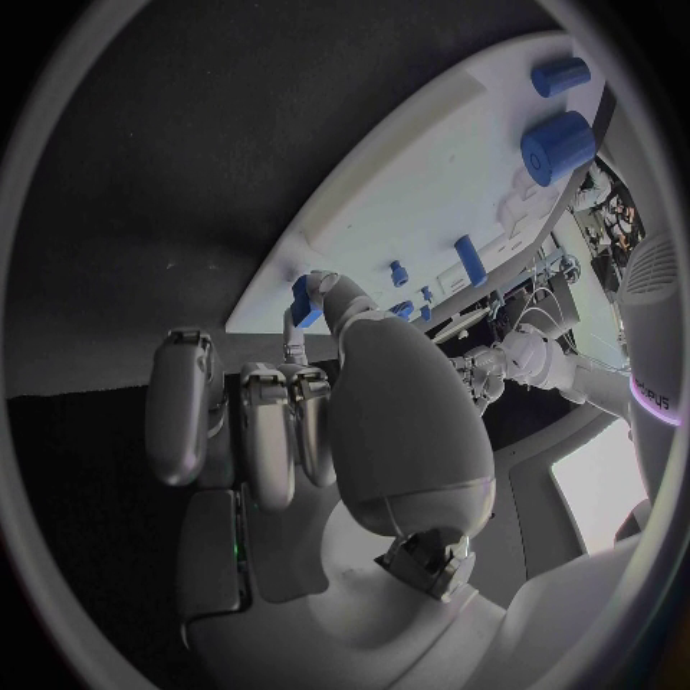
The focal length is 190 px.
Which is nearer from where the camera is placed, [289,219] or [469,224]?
[289,219]

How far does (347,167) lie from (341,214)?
0.064ft

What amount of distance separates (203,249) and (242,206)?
0.032 m

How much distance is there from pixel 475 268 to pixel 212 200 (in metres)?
0.190

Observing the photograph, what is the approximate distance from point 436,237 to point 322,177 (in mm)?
96

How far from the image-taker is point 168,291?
9.6cm

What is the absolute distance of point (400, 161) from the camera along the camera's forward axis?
0.220ft

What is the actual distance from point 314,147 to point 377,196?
3.5 centimetres

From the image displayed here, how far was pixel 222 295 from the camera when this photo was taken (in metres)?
0.127

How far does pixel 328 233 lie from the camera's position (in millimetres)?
92

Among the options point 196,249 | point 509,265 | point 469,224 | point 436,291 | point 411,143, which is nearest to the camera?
point 411,143

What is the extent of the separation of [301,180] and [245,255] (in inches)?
2.03

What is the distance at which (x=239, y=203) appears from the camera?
0.257 feet

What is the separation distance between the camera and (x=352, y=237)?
102mm

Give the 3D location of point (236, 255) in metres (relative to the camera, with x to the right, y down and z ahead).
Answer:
(-0.064, -0.044, 0.104)

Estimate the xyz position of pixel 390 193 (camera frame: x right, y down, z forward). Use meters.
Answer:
(0.025, -0.059, 0.082)

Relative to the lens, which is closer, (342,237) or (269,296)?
(342,237)

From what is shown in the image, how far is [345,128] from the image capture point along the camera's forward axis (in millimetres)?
67

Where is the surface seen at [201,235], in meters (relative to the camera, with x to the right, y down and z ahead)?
(-0.074, -0.047, 0.081)

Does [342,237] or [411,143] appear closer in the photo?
[411,143]

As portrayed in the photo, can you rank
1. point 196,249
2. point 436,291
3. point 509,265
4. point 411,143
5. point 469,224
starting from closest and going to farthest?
point 411,143 → point 196,249 → point 469,224 → point 436,291 → point 509,265

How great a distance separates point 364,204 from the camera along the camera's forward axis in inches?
3.30

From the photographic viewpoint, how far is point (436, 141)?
60 millimetres
